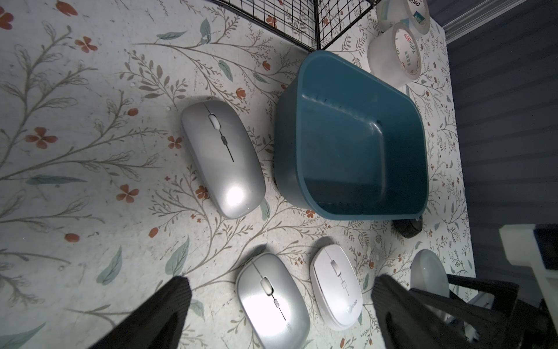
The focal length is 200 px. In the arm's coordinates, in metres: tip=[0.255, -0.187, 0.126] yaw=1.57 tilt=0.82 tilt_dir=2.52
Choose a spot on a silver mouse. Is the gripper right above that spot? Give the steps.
Silver mouse: at (272, 302)
Going straight down, the gripper lands at: (217, 247)
Offset right in the image ≈ 0.048 m
Offset up in the image ≈ -0.049 m
Image right, in the arm's axes = (cos(yaw), sin(yaw)) = (cos(1.57), sin(1.57)) = (0.001, 1.000)
Image up, in the arm's axes = (-sin(yaw), cos(yaw)) = (-1.000, 0.001)
Move = offset right × image right + offset up × image up = 0.048 × (0.001, 1.000) + (-0.049) × (-1.000, 0.001) = (0.049, 0.048) m
Target = tip + move = (0.255, -0.187) + (0.049, 0.048) = (0.304, -0.139) m
Length of the move = √(0.049² + 0.048²) = 0.069 m
Lined up (within 0.02 m)? 0.069 ≥ 0.02, so no
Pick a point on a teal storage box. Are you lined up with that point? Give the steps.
Teal storage box: at (354, 135)
Going straight down, the gripper lands at: (217, 247)
Offset right in the image ≈ 0.202 m
Offset up in the image ≈ 0.140 m
Image right, in the arm's axes = (cos(yaw), sin(yaw)) = (cos(1.57), sin(1.57)) = (0.001, 1.000)
Image up, in the arm's axes = (-sin(yaw), cos(yaw)) = (-1.000, 0.001)
Move = offset right × image right + offset up × image up = 0.202 × (0.001, 1.000) + 0.140 × (-1.000, 0.001) = (-0.140, 0.202) m
Target = tip + move = (0.255, -0.187) + (-0.140, 0.202) = (0.115, 0.015) m
Length of the move = √((-0.140)² + 0.202²) = 0.246 m
Lined up (within 0.02 m)? 0.246 ≥ 0.02, so no
